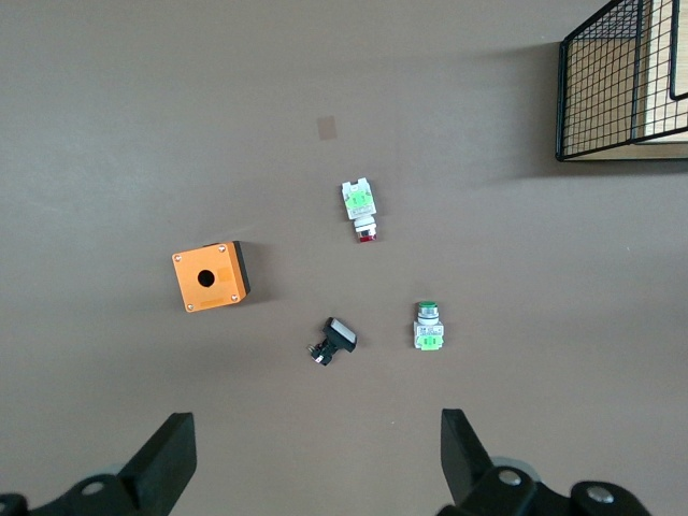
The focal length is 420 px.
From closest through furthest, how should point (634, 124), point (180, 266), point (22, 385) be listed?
point (634, 124) → point (180, 266) → point (22, 385)

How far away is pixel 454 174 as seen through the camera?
0.572 metres

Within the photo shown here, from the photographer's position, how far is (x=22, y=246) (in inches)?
22.76

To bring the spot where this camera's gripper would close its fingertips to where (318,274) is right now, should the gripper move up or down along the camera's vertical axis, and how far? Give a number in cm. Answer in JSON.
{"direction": "up", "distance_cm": 4.5}

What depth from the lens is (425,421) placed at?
61.8cm

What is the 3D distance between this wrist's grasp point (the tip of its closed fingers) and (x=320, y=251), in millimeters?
427

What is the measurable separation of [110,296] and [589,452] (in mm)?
746

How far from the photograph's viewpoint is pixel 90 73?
1.805 ft

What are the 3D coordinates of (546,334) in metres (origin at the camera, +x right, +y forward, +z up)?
(0.289, 0.602, -0.105)

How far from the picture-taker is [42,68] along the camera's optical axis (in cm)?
54.9

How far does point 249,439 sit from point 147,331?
0.714 feet

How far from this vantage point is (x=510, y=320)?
59.9 cm

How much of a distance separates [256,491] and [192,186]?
463 mm

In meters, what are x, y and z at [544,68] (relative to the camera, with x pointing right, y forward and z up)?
(0.265, 0.556, 0.262)

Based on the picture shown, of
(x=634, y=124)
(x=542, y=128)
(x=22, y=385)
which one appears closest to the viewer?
(x=634, y=124)

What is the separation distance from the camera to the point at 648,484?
2.080 feet

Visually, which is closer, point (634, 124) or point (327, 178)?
point (634, 124)

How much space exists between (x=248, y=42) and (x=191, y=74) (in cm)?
8.7

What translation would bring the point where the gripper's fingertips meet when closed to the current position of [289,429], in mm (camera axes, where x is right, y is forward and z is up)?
(-75, 452, -185)

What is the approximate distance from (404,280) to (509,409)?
0.252 metres

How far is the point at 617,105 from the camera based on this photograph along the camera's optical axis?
44.0 cm

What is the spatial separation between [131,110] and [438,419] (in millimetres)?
614

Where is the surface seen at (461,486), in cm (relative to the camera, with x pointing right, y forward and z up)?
(3.4, 12.2, -6.6)

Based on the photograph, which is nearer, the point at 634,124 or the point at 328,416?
the point at 634,124

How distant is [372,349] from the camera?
603mm

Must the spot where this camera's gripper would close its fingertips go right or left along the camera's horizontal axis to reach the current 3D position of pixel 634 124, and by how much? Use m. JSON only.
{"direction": "right", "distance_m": 0.305}

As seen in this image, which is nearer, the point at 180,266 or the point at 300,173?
the point at 180,266
